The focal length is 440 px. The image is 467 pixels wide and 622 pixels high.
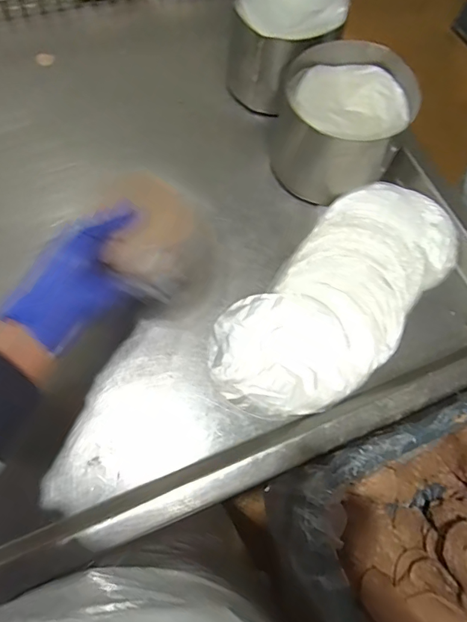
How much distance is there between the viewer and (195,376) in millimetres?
448

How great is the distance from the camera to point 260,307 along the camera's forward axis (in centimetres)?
46.7

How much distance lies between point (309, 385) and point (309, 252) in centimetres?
14.1

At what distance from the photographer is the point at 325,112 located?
1.534 feet

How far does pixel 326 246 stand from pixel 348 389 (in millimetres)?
151

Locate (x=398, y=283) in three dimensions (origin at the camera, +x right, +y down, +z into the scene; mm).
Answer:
(171, -29, 452)

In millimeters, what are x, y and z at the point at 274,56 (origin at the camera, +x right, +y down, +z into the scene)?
(48, -299, 510)

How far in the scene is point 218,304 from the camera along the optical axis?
18.60 inches

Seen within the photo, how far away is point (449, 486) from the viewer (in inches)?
23.35

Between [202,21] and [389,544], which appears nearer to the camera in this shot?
[389,544]

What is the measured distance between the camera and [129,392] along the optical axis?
0.441 meters

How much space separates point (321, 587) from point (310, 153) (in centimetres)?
42.2

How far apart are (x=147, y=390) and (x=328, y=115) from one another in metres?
0.347

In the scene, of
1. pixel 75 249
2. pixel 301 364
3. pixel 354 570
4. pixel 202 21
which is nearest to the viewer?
pixel 75 249

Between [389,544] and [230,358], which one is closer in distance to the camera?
[230,358]

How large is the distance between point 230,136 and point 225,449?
1.282ft

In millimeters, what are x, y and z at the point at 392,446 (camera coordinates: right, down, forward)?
(140, 119, 384)

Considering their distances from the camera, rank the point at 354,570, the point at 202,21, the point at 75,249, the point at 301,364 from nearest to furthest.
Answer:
the point at 75,249
the point at 301,364
the point at 354,570
the point at 202,21

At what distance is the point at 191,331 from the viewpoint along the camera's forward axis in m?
0.466

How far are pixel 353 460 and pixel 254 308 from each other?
7.06 inches

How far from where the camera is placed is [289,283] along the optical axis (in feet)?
1.534

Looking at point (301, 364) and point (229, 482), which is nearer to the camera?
point (229, 482)

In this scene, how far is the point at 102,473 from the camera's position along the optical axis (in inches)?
16.27
